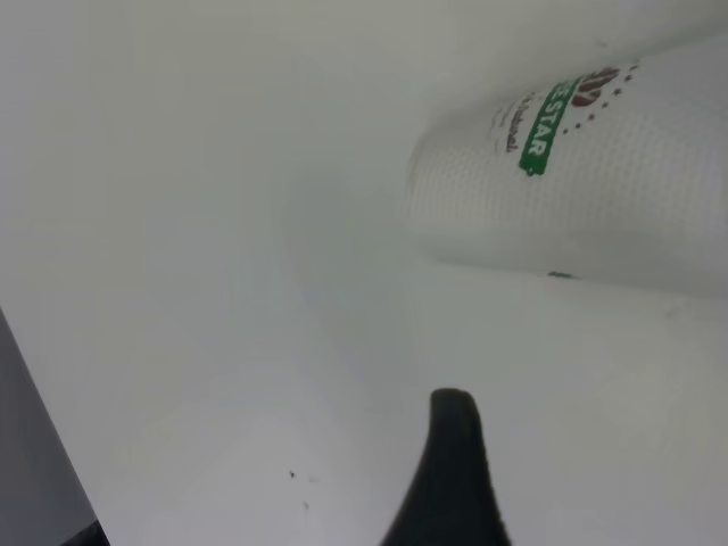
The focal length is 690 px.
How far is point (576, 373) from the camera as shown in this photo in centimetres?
32.3

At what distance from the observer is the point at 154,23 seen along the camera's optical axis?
15.62 inches

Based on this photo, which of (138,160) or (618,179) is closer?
(618,179)

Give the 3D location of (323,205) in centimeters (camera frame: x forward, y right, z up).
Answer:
(37.0, -2.6, 4.1)

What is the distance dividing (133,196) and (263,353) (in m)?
0.130

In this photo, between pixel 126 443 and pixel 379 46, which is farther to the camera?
pixel 126 443

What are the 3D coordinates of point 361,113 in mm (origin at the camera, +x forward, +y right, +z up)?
(346, -5, 84)

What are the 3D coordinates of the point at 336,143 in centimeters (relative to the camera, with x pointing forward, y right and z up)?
(35.7, -1.8, 7.1)

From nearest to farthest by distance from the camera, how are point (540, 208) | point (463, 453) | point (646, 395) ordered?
point (463, 453) < point (540, 208) < point (646, 395)

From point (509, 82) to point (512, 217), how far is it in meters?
0.089

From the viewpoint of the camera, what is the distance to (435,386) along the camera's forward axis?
0.363 meters

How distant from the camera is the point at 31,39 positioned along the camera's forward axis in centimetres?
45.0

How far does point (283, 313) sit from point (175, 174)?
107 millimetres

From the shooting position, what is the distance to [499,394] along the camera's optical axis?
345mm

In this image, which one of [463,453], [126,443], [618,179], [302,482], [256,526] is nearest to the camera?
[463,453]

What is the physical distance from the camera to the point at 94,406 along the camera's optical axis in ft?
1.683

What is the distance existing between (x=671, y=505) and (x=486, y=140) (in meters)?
0.188

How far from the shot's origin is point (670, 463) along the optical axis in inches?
12.24

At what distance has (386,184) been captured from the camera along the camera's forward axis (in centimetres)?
34.8

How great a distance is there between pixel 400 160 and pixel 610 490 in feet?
0.607

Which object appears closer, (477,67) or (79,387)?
(477,67)

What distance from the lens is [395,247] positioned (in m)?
0.355

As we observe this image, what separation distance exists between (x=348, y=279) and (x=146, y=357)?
179mm
